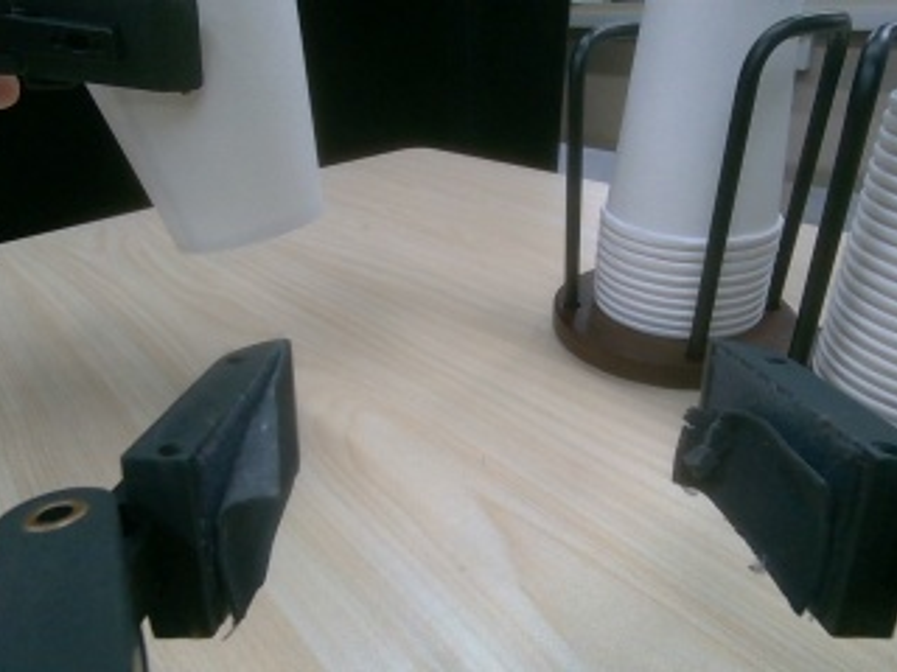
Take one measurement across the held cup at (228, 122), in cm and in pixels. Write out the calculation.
Actual size: about 5.8 cm
Edges: (117, 138), (308, 111)
Size in pixels = sqrt((308 - 117)^2 + (138 - 111)^2) = 193 px
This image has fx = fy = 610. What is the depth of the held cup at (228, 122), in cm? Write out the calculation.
Depth = focal length * actual size / size in pixels = 610 * 5.8 / 193 = 18.3 cm
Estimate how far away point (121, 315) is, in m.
0.33
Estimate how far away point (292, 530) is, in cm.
19.3
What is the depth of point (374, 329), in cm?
30.5
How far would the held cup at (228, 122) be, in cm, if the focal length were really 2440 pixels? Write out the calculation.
Depth = focal length * actual size / size in pixels = 2440 * 5.8 / 193 = 73.3 cm
